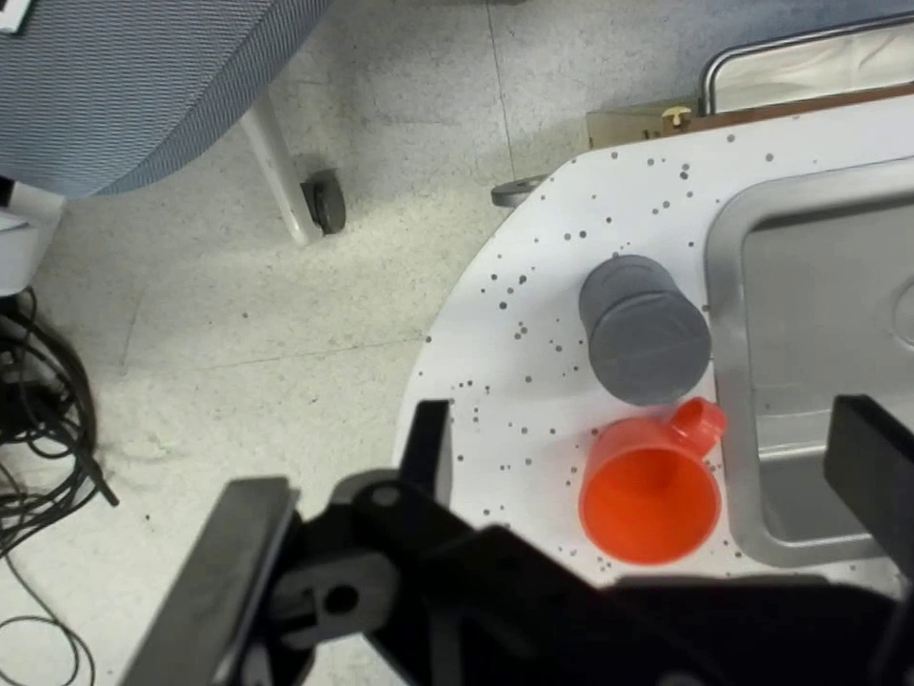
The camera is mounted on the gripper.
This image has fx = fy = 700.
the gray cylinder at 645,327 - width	4.1 cm
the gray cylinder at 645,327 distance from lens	24.5 cm
